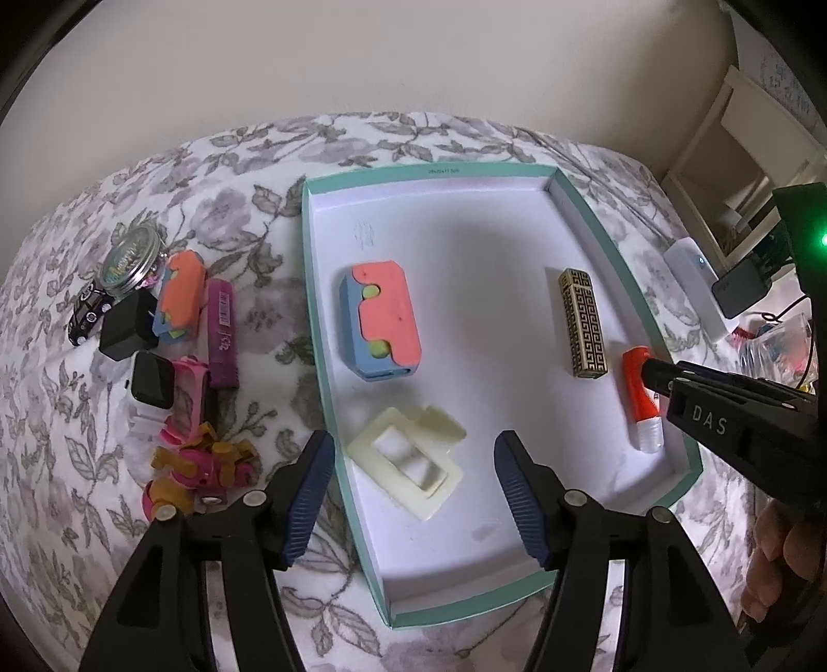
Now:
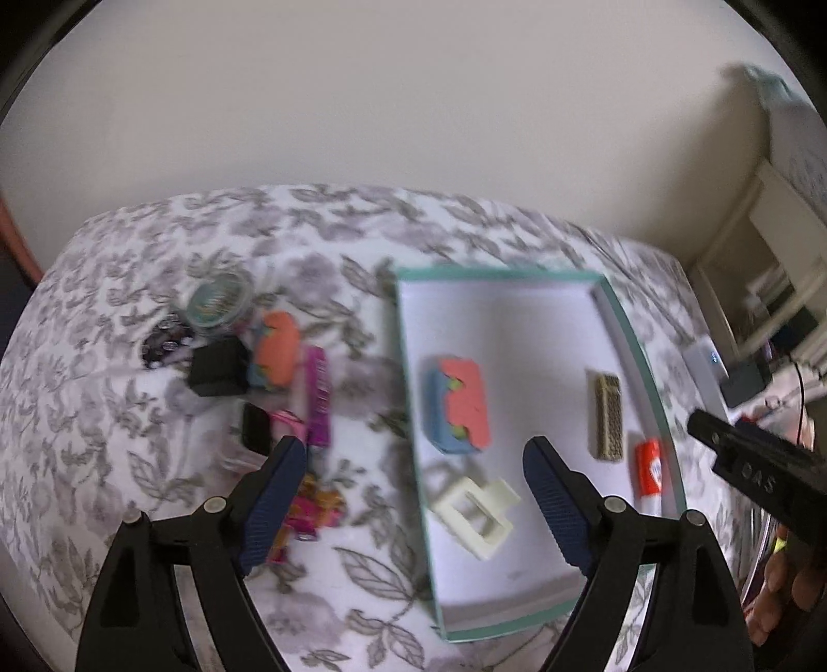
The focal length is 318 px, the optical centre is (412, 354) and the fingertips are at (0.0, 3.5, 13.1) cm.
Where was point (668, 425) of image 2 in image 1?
[660, 333]
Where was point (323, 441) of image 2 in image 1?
[227, 383]
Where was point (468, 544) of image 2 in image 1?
[401, 500]
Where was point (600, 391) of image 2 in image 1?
[568, 291]
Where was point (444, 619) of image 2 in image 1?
[388, 596]
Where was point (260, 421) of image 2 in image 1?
[165, 373]
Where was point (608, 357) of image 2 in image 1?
[573, 254]
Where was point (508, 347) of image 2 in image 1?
[443, 248]
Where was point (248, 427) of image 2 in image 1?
[138, 378]
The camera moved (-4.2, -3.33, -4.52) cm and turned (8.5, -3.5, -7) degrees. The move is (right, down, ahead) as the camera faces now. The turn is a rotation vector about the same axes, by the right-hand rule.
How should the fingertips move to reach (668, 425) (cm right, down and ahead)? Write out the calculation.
Same point in image 1: (660, 333)
Lens distortion: too large to triangulate
Depth by eye ≈ 21.4 cm
Right of the camera ≈ 23.3 cm
Down from the camera ≈ 6.4 cm
Offset = (right, down, depth) − fingertips = (23.3, 6.4, 21.4) − (0.0, 3.5, 13.1) = (23.3, 2.9, 8.3) cm
If I closed now, would that point be between the fingertips? no
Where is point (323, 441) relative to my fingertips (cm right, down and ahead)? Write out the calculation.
Same point in image 1: (227, 383)
Lens distortion: too large to triangulate
Depth by eye ≈ 21.7 cm
Right of the camera ≈ -6.4 cm
Down from the camera ≈ 6.2 cm
Offset = (right, down, depth) − fingertips = (-6.4, 6.2, 21.7) − (0.0, 3.5, 13.1) = (-6.4, 2.7, 8.6) cm
If I closed now, would that point be between the fingertips? no
